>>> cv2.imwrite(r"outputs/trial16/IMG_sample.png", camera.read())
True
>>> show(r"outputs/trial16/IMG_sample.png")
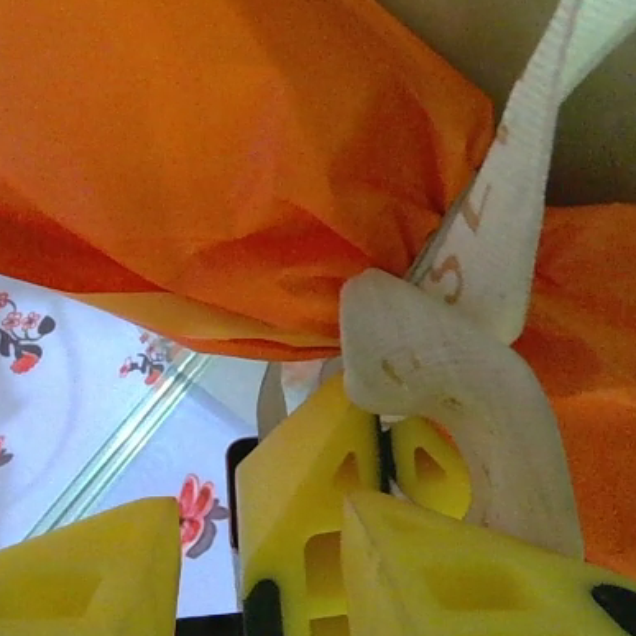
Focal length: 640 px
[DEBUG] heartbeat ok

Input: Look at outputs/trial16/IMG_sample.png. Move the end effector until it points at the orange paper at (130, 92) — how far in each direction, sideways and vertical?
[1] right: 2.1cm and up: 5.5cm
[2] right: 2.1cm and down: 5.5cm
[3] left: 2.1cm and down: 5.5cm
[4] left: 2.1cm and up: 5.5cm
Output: 4
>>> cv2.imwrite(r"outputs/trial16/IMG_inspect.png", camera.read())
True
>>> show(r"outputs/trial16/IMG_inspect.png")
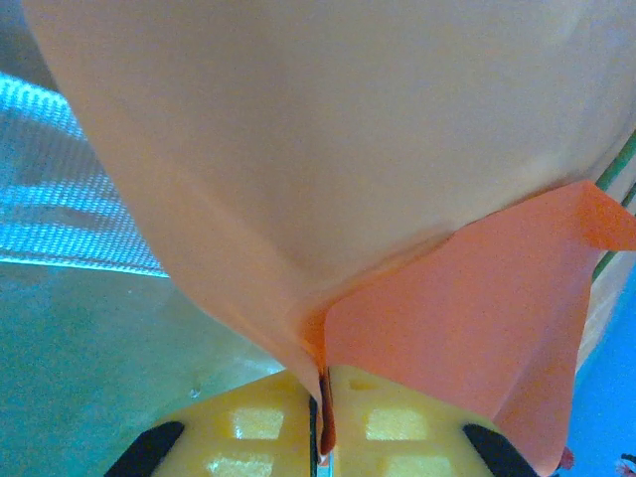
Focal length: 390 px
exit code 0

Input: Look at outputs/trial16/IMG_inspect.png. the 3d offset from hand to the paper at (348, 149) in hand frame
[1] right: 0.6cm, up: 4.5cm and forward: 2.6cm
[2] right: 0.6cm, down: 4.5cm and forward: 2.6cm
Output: 1
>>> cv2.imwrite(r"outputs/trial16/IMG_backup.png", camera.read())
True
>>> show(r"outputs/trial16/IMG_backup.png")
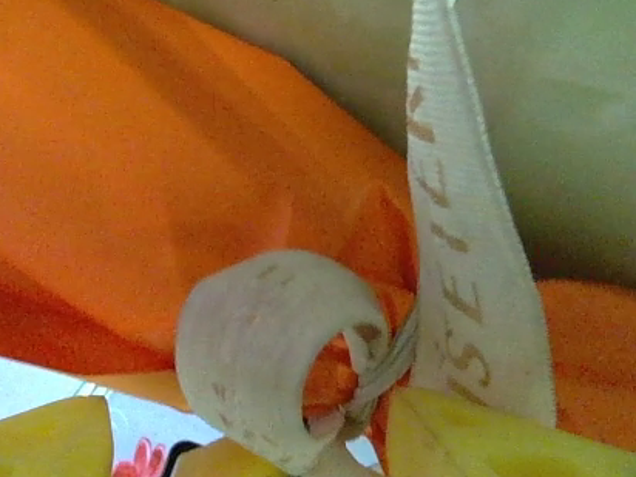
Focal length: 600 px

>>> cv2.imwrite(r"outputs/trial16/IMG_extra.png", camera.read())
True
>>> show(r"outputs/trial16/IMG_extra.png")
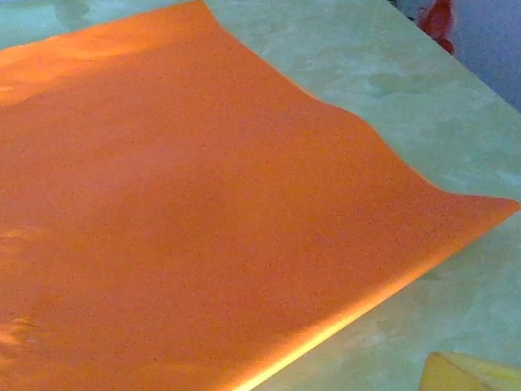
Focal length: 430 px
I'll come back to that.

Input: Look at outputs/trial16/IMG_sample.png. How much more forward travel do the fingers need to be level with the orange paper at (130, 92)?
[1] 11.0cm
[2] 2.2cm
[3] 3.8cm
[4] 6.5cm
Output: 3
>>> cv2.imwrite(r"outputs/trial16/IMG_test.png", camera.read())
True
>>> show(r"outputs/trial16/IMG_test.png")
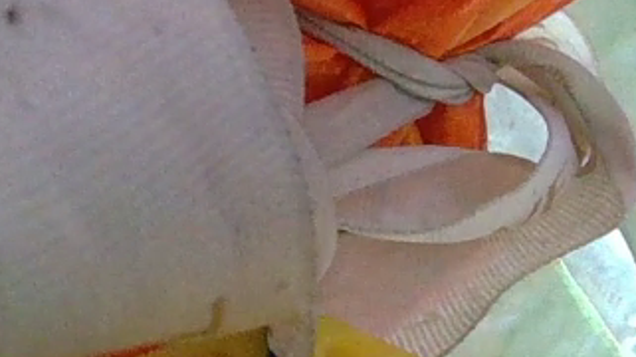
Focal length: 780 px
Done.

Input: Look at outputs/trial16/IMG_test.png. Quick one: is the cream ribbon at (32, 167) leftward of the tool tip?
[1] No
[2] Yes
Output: 2
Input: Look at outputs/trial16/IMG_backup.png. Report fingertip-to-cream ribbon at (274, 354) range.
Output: 1.2cm.
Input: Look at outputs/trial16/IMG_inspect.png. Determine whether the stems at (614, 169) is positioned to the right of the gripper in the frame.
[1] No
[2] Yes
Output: 2
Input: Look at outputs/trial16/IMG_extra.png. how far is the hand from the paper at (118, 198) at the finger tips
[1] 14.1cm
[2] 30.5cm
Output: 1
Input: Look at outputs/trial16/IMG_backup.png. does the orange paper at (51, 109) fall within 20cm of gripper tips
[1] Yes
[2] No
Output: 1
